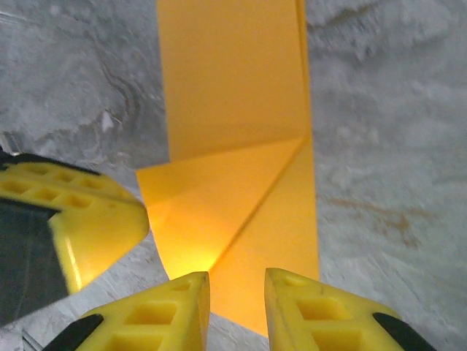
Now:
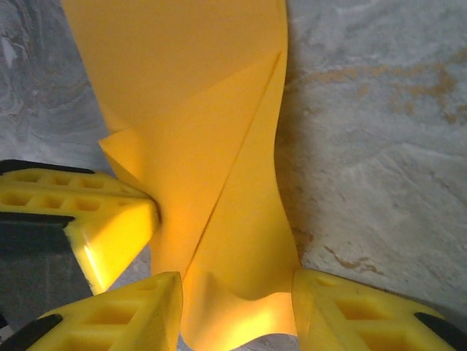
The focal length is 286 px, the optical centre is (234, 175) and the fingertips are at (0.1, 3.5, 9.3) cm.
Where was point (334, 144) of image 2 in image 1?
[341, 243]
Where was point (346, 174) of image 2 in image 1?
[347, 263]
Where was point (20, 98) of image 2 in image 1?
[104, 154]
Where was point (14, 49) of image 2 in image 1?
[112, 121]
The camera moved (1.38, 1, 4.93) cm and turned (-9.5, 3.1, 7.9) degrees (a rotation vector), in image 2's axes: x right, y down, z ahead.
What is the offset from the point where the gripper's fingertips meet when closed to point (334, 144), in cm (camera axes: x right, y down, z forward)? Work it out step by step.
Match in image 1: (341, 243)
Lens distortion: small
With the camera's turn undone = (341, 243) rotated by (9.5, -3.1, -7.9) degrees = (326, 180)
Shift in y = 180 - 144 = 36 px
Pixels from centre = 180 - 175 = 5 px
Depth = (focal length * move down - pixels from centre * move ahead) / shift = (286 * 1 - 5 * 4.93) / 36 = (286 - 24.65) / 36 = 261.35 / 36 = 7.3 cm
Right of the camera = (x - centre x) * depth / focal length = (334 - 234) * 7.3 / 286 = 2.6 cm
Down from the camera = (y - centre y) * depth / focal length = (144 - 175) * 7.3 / 286 = -0.8 cm
From the fingertips = (right, down, depth) - fingertips = (2.6, -0.8, 7.3) - (0.1, 3.5, 9.3) = (2.5, -4.3, -2.0) cm
Between the fingers? no
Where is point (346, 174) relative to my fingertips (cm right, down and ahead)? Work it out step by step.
Match in image 1: (347, 263)
Lens distortion: small
With the camera's turn undone = (347, 263) rotated by (9.5, -3.1, -7.9) degrees = (334, 198)
Shift in y = 198 - 174 = 24 px
Pixels from centre = 198 - 175 = 23 px
Depth = (focal length * move down - pixels from centre * move ahead) / shift = (286 * 1 - 23 * 4.93) / 24 = (286 - 113.39) / 24 = 172.61 / 24 = 7.2 cm
Right of the camera = (x - centre x) * depth / focal length = (346 - 234) * 7.2 / 286 = 2.8 cm
Down from the camera = (y - centre y) * depth / focal length = (174 - 175) * 7.2 / 286 = 0.0 cm
From the fingertips = (right, down, depth) - fingertips = (2.8, 0.0, 7.2) - (0.1, 3.5, 9.3) = (2.7, -3.5, -2.1) cm
Between the fingers? no
